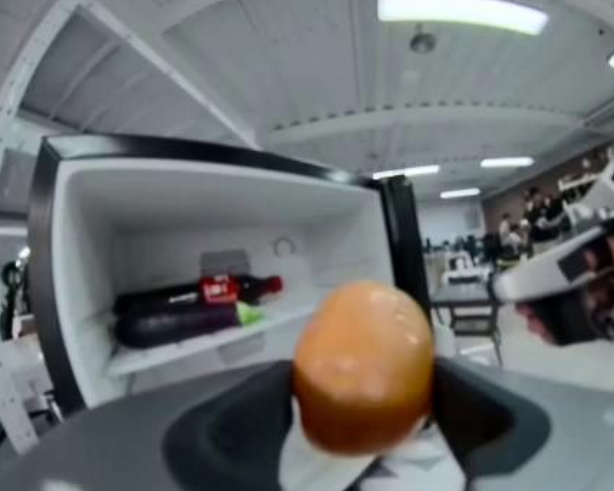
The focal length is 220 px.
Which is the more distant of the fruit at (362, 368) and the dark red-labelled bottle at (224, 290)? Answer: the dark red-labelled bottle
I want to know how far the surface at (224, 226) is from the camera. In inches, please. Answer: approx. 14.6 inches
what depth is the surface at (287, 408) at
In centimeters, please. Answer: approx. 7.7 centimeters
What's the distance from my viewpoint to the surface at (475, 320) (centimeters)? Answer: approx. 155.9 centimeters
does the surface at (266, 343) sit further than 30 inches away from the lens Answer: no
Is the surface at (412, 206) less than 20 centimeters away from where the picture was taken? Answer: no
